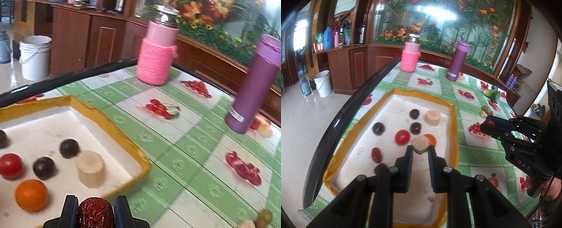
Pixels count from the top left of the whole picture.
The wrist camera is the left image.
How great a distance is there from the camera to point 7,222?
0.561 ft

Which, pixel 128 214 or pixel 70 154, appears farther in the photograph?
pixel 70 154

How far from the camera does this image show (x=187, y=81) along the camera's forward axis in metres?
0.597

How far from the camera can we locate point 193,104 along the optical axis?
49.9 cm

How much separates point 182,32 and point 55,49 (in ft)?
3.376

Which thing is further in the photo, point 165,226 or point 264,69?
point 264,69

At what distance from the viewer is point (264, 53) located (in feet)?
1.226

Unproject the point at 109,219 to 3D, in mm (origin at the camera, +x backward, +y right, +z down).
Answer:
(-103, -15, 55)

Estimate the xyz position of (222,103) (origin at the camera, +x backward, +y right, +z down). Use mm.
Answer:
(-546, 215, -33)

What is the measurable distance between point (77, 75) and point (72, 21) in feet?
3.927

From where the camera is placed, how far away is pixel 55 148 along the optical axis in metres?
0.275

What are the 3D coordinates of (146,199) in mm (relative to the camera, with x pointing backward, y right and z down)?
(-252, 10, 103)

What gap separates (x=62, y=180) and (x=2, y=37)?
2326 mm

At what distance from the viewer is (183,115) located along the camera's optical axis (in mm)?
442

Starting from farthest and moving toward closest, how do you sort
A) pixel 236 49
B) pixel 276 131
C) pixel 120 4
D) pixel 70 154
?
1. pixel 120 4
2. pixel 236 49
3. pixel 276 131
4. pixel 70 154

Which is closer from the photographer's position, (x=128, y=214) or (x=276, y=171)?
(x=128, y=214)

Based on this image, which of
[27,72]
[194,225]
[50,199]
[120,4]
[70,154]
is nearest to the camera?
[50,199]

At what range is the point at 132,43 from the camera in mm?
1450

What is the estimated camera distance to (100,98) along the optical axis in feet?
1.358

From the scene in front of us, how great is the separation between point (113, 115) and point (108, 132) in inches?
3.53

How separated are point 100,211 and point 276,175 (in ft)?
1.376

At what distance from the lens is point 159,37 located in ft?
1.494

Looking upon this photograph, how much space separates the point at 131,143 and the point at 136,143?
2.78 inches
